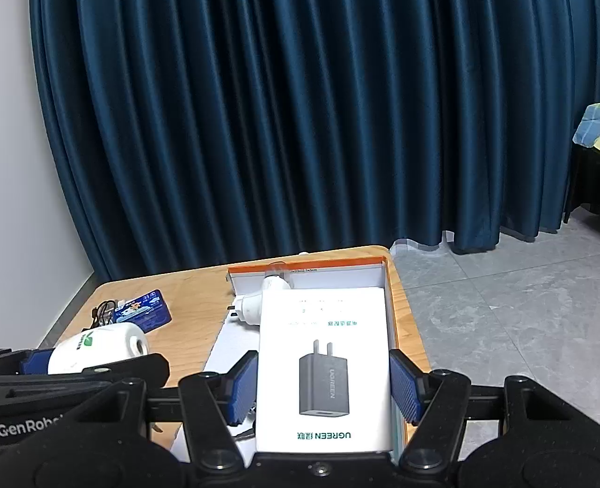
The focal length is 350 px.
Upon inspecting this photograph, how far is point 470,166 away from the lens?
3.255 feet

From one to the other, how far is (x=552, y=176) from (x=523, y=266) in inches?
14.71

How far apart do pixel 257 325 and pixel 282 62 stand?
789mm

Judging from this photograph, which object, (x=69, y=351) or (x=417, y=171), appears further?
(x=417, y=171)

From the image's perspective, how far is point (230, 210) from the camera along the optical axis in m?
1.10

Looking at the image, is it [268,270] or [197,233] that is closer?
[268,270]

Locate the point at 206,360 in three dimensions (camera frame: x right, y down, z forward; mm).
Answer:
(-112, 135, 384)

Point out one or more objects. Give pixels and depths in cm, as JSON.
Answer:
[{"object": "white UGREEN charger box", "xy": [322, 367], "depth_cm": 11.8}]

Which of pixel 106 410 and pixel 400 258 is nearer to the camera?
pixel 106 410

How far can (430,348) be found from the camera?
79.3cm

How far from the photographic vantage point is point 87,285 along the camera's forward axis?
123.2 cm

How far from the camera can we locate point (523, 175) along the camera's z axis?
1009 millimetres

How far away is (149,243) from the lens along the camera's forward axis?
43.35 inches

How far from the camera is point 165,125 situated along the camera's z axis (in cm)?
94.5

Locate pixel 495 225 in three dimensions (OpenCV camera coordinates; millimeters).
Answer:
(677, -76, 1077)

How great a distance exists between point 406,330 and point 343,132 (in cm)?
79.7

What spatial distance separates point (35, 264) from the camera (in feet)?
3.21

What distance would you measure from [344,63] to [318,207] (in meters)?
0.45
